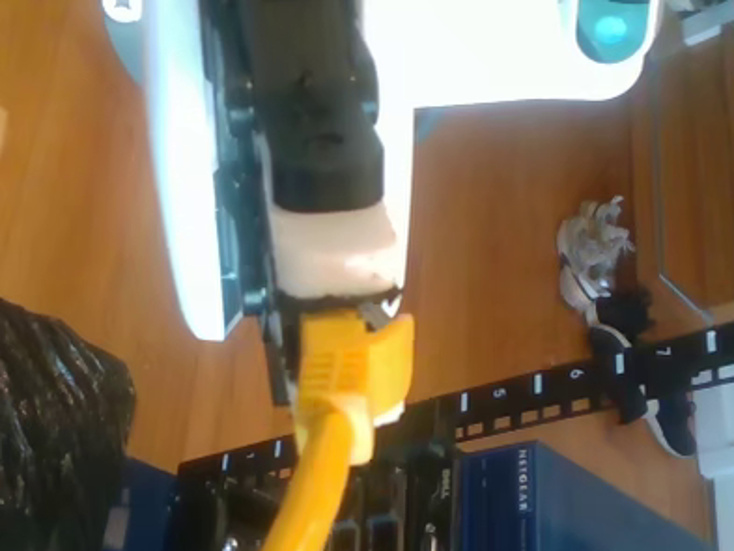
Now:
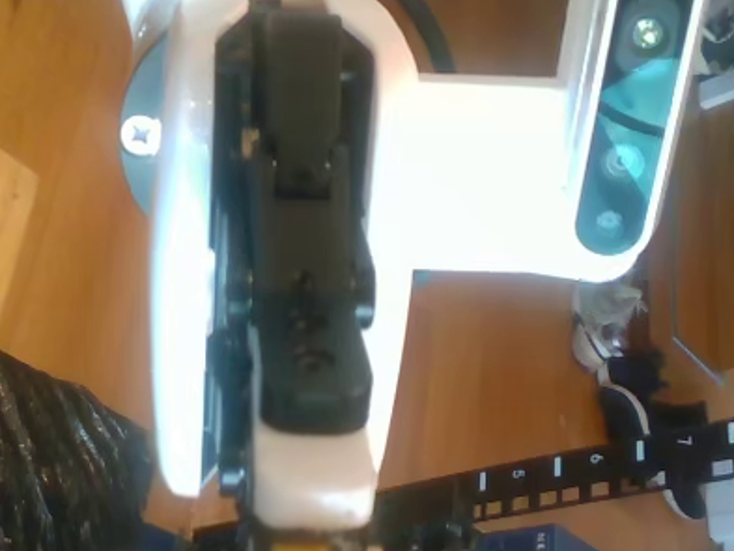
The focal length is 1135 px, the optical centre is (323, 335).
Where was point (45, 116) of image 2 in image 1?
[20, 65]
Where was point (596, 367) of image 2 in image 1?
[584, 307]
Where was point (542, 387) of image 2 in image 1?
[530, 329]
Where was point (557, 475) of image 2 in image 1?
[537, 392]
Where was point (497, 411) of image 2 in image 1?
[486, 354]
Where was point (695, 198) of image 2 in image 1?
[681, 136]
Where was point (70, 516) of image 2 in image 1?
[50, 449]
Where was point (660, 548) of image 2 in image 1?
[650, 485]
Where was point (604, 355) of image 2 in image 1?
[592, 296]
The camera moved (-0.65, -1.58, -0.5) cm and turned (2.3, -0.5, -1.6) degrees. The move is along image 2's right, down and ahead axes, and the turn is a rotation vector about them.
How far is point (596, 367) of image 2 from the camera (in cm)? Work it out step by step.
Match in image 1: (584, 307)
Lens distortion: small
Without the rotation = (584, 307) rotated by (-2.3, 0.5, 1.6) degrees = (594, 360)
Shift in y = 360 − 367 = -7 px, too small to triangulate
Estimated depth ≈ 291.3 cm
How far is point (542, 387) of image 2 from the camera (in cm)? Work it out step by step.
Match in image 1: (530, 329)
Lens distortion: small
Without the rotation = (530, 329) rotated by (-2.3, 0.5, 1.6) degrees = (540, 381)
Shift in y = 381 − 387 = -6 px, too small to triangulate
Estimated depth ≈ 272.9 cm
